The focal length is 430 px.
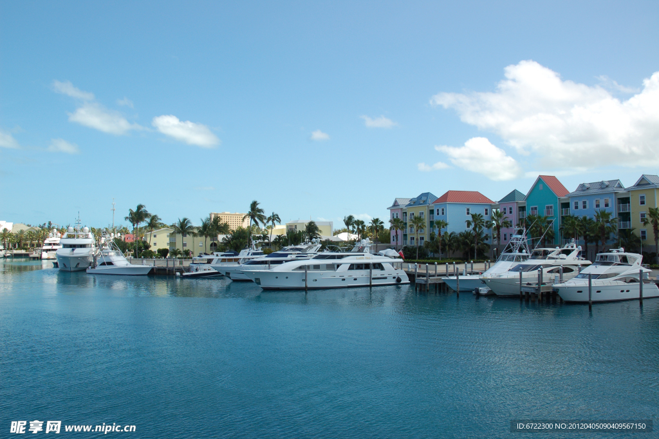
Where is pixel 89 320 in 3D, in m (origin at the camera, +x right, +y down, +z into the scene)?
(-17.25, 7.25, 31.12)

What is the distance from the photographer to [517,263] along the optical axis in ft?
134

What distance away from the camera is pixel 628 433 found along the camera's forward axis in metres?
14.4

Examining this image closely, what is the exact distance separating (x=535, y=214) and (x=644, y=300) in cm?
3011

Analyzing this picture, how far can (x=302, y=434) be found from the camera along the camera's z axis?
14281 millimetres

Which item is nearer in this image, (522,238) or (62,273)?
(522,238)

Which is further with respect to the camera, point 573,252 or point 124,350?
point 573,252

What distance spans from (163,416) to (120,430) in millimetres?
1445

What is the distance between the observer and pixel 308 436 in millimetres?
14133

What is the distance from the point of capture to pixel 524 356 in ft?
71.5

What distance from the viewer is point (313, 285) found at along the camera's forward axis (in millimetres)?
46719

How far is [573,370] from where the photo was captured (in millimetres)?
19672

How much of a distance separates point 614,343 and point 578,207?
139ft

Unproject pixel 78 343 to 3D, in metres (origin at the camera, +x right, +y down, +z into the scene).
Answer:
(-14.28, 7.06, 24.66)

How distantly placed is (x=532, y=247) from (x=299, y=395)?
56405 millimetres

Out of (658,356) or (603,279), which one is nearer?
(658,356)

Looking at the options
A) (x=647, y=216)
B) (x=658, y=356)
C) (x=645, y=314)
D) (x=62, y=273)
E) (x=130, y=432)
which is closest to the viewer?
(x=130, y=432)

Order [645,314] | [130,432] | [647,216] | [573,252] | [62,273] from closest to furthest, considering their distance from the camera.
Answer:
[130,432]
[645,314]
[573,252]
[647,216]
[62,273]

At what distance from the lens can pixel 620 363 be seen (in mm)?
20625

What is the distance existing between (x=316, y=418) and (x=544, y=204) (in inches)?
2384

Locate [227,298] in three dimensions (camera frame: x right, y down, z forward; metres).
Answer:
(-10.07, 7.75, 42.81)

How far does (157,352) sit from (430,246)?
55.0m

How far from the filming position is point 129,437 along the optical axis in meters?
14.1
